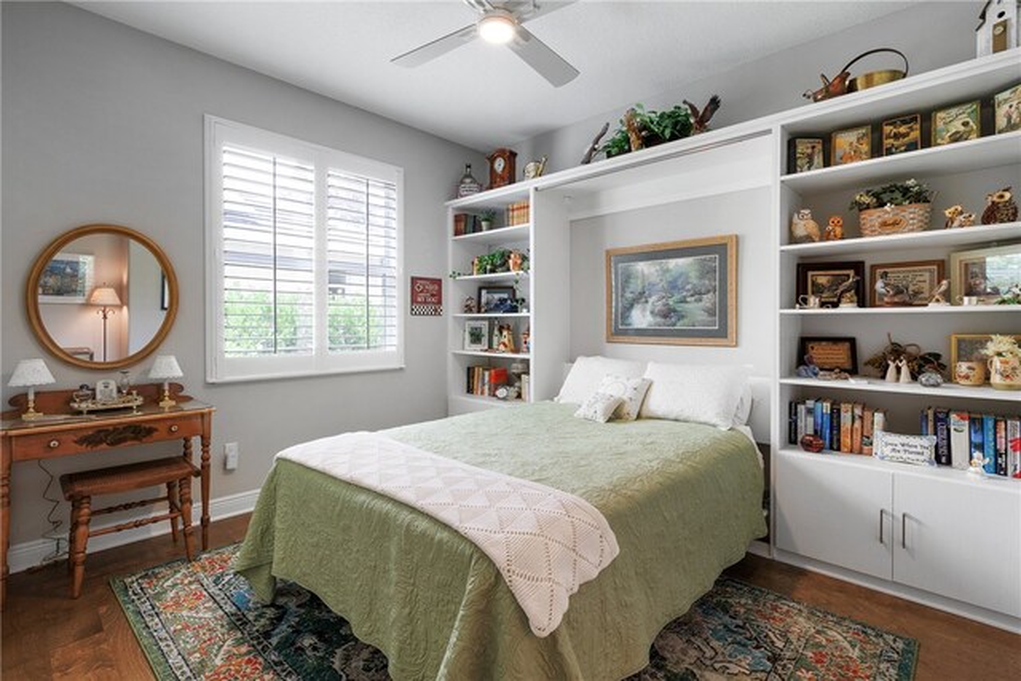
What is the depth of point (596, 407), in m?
2.836
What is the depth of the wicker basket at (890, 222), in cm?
231.6
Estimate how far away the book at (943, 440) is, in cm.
226.6
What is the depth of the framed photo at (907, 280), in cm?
245.3
